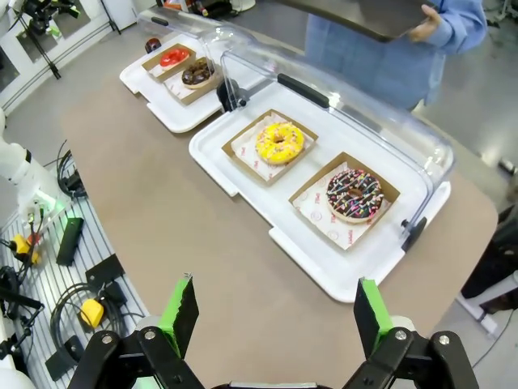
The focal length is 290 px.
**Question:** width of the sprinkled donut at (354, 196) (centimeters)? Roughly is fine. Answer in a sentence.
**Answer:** That'd be about 9 cm.

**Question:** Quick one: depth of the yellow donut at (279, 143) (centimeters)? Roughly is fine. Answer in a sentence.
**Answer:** It's about 54 cm away.

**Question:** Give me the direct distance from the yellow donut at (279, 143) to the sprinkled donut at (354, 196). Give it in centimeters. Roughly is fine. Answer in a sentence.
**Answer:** It comes to 18 cm.

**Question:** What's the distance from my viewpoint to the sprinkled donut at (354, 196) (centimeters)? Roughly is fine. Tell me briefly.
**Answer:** Somewhere near 46 cm.

